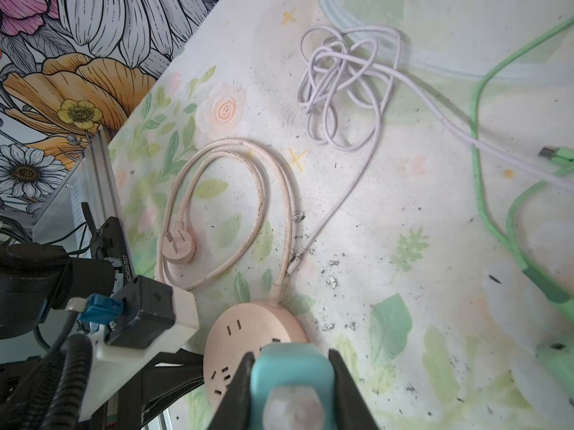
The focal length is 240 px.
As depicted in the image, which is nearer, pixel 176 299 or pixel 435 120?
pixel 176 299

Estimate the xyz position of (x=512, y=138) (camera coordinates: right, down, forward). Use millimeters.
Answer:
(166, -52, 176)

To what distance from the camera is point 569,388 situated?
0.392 feet

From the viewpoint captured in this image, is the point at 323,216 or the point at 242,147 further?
the point at 242,147

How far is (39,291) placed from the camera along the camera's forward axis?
0.834ft

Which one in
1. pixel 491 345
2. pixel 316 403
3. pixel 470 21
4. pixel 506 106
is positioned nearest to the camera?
pixel 316 403

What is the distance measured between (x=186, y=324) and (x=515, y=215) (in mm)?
233

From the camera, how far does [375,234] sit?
0.206 metres

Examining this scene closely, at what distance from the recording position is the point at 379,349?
184 mm

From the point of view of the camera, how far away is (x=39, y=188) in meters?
0.531

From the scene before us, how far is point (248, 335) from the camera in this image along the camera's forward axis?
0.207 m

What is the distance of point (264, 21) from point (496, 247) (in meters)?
0.360

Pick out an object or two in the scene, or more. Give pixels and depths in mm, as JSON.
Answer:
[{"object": "teal plug", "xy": [290, 366], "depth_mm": 73}]

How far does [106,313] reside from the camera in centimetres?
13.6

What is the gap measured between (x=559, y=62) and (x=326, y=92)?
0.177m

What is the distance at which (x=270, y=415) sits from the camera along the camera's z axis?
0.206ft

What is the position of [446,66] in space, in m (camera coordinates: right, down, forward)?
(0.137, -0.119, 0.211)

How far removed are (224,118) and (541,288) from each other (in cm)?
34.5
